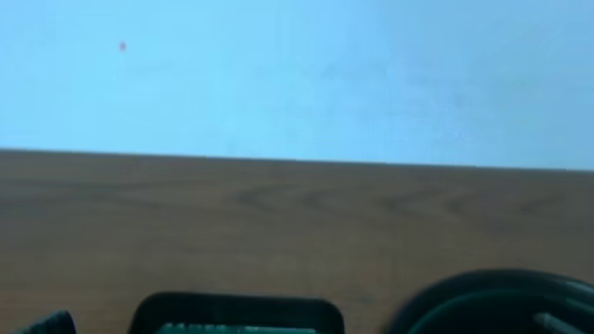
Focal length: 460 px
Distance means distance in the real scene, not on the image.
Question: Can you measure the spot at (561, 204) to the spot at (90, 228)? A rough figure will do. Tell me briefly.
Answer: They're about 625 millimeters apart.

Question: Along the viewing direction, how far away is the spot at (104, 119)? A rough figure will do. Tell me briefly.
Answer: The spot at (104, 119) sits about 644 millimeters away.

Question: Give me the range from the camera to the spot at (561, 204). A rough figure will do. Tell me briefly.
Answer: Depth: 637 millimeters.

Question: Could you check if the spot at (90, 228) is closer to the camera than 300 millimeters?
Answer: no

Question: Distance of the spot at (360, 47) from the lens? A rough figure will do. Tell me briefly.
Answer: 599 millimeters or so.

